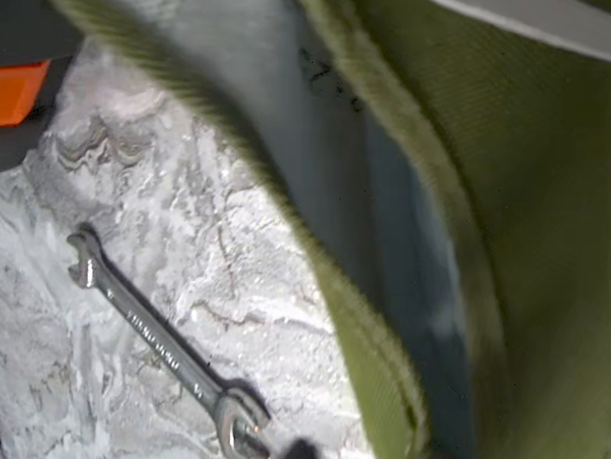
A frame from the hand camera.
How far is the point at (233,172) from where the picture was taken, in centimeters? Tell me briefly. The point at (233,172) lies at roughly 24.4 centimeters from the camera.
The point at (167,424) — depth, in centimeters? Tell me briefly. In camera coordinates, the point at (167,424) has a depth of 32.1 centimeters.
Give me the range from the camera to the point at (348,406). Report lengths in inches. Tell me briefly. The depth of the point at (348,406) is 8.9 inches.
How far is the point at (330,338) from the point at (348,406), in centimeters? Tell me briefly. Between the point at (330,338) and the point at (348,406), the distance is 2.4 centimeters.
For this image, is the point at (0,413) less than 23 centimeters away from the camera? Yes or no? No.
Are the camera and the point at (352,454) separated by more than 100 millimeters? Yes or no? Yes.
